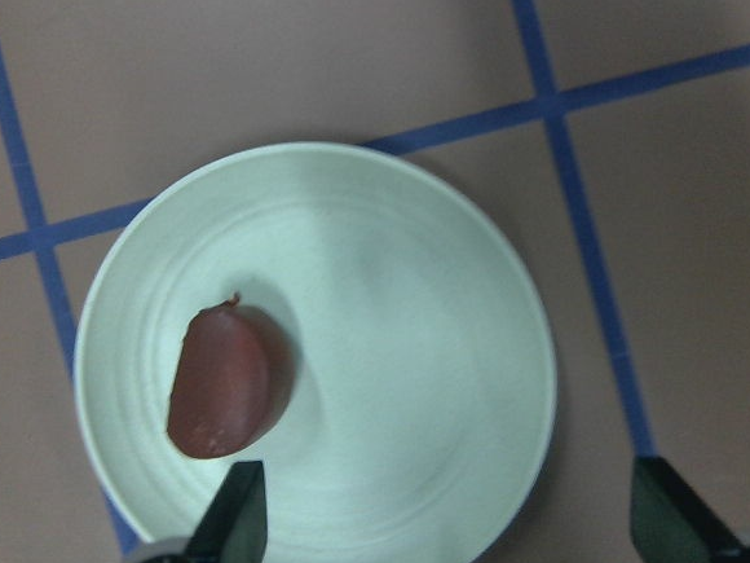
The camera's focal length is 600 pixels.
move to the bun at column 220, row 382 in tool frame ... left by 0.081m; up by 0.002m; forward by 0.073m
